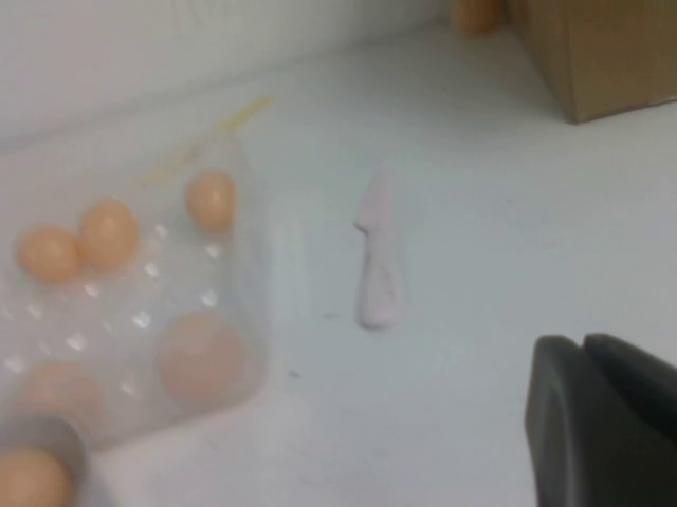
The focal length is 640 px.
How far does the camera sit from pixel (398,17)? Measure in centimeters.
Looks like 68.4 cm.
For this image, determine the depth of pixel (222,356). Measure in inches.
Maybe 14.2 in.
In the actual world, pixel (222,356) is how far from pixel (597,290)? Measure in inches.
About 8.0 in apart.
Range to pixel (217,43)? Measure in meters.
Around 0.691 m.
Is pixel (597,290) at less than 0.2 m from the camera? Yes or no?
No
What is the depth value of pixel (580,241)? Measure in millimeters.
358 mm or so.
